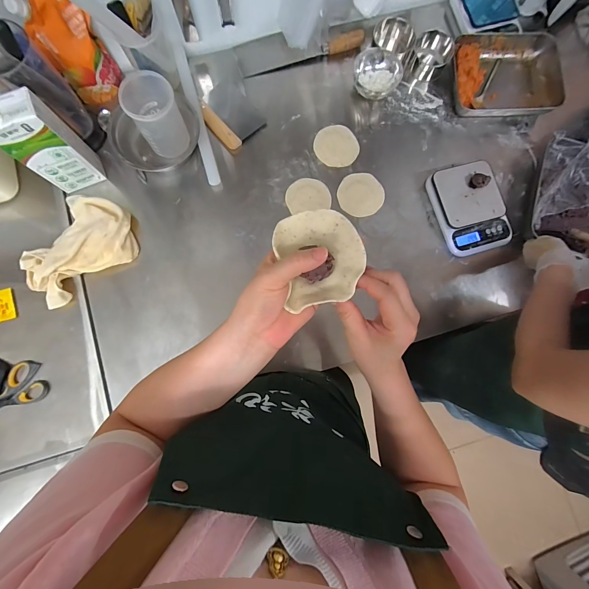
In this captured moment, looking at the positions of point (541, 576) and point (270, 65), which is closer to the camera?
point (270, 65)

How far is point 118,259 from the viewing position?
0.624 meters

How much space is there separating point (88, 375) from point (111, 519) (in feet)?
1.681

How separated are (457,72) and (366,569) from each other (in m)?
0.908

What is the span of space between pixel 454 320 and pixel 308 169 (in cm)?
47.8

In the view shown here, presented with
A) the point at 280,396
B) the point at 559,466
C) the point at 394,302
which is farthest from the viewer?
the point at 559,466

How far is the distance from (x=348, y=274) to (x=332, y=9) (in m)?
0.700

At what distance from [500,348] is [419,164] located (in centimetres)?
44.1

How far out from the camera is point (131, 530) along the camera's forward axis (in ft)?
0.639

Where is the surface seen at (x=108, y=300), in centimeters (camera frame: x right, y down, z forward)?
(-40.7, 1.4, 65.1)

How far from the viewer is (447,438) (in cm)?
142.7

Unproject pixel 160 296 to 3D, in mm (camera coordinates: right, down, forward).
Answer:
(-297, 4, 658)

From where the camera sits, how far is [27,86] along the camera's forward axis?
485 mm

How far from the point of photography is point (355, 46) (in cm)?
70.6

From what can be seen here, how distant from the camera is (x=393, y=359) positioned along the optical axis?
0.295 m

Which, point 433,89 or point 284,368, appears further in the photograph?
point 433,89

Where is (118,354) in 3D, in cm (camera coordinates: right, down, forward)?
(-37.2, 12.7, 62.8)

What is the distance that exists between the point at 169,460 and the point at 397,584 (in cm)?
18.9

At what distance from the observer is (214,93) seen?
0.774 metres

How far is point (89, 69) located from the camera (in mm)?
614

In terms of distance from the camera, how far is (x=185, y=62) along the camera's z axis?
0.672m

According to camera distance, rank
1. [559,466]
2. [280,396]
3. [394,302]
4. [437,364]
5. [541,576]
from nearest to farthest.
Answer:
[394,302], [280,396], [559,466], [437,364], [541,576]
